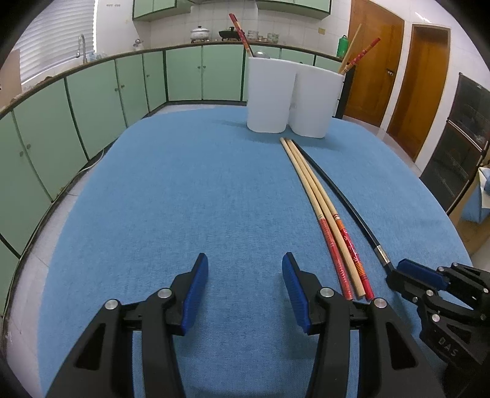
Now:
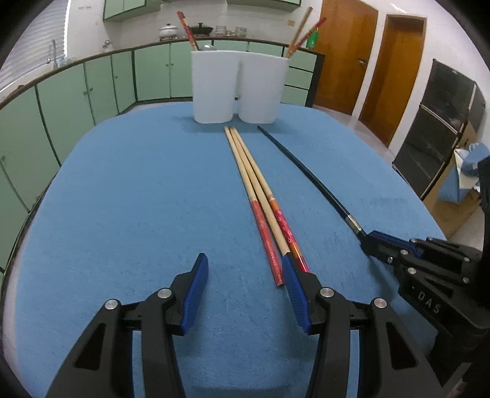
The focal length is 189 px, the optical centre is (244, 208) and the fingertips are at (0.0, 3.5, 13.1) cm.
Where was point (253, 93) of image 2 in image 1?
[307, 106]
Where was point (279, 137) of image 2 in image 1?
[331, 154]
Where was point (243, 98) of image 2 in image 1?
[297, 110]
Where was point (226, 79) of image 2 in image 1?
[283, 90]
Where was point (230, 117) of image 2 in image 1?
[284, 128]
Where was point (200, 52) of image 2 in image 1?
[256, 59]
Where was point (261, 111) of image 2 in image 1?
[314, 124]
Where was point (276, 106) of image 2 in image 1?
[328, 121]
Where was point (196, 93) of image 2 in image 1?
[251, 101]
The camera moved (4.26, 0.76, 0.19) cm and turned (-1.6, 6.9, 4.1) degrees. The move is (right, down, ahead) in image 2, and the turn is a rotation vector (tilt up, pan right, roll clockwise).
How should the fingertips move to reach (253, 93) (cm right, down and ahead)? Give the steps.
In image 1: (307, 106)
Lens distortion: too large to triangulate
Depth by eye: about 25.3 cm
Right of the camera: about 1.4 cm
Down from the camera: about -17.8 cm
From the fingertips = (right, down, depth) - fingertips = (1.4, -17.8, 25.3) - (0.0, 3.5, 13.1) = (1.4, -21.3, 12.2) cm
Would the fingertips close on that exact spot? no
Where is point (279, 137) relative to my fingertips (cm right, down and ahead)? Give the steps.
In image 1: (331, 154)
Lens distortion: too large to triangulate
Depth by eye: about 27.1 cm
Right of the camera: about 5.3 cm
Down from the camera: about -10.8 cm
From the fingertips = (right, down, depth) - fingertips = (5.3, -10.8, 27.1) - (0.0, 3.5, 13.1) = (5.3, -14.3, 14.0) cm
Would the fingertips close on that exact spot? no
